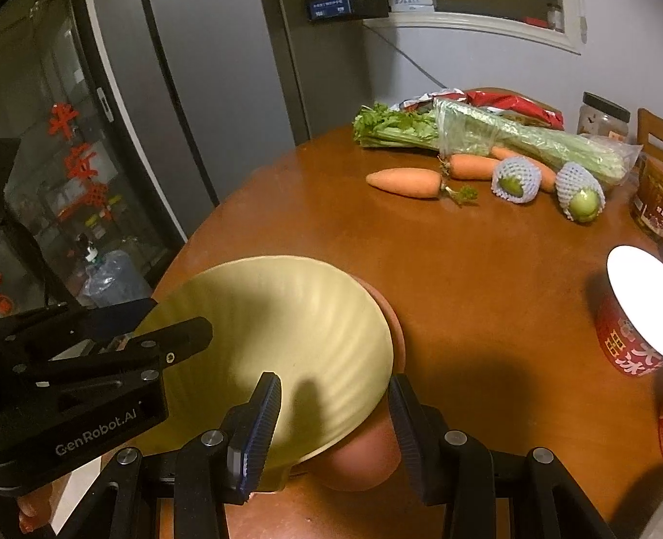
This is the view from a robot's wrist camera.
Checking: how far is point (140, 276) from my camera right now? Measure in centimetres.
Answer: 121.8 cm from the camera.
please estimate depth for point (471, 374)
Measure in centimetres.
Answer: It's 16.7 cm away.
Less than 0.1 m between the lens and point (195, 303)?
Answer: no
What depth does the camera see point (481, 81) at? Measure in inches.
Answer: 38.2 in.
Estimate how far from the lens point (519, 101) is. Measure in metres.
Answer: The depth is 0.315 m.
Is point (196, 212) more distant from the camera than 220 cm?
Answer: no
